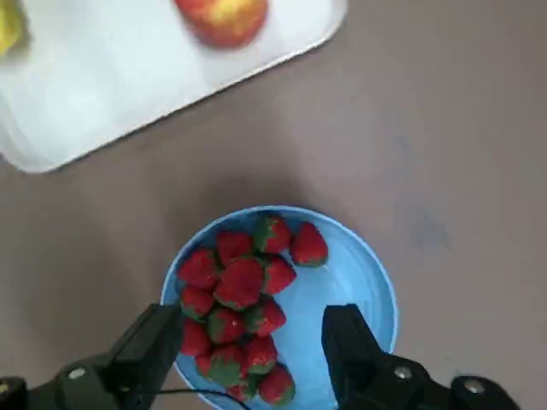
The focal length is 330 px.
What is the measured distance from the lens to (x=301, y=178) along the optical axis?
28.1cm

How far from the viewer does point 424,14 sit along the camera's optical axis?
0.254m

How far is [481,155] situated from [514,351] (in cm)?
18.1

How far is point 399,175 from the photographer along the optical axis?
276 mm

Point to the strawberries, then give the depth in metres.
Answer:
(241, 283), 0.259 metres

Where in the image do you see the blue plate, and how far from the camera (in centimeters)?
[321, 295], 29.1 centimeters

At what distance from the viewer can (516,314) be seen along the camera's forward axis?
291 mm

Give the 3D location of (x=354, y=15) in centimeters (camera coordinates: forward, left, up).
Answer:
(25.7, -6.1, 15.1)

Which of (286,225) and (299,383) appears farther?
(299,383)

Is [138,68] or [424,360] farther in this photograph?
[424,360]

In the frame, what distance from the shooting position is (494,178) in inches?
10.70

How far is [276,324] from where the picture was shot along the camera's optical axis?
0.275m

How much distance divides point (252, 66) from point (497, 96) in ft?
0.645

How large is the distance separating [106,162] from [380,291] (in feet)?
0.852

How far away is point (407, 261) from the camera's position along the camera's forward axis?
11.33 inches

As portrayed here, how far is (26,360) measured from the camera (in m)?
0.322

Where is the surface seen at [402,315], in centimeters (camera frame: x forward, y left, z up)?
(29.6, -11.4, -9.6)

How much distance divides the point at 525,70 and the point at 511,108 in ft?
0.095
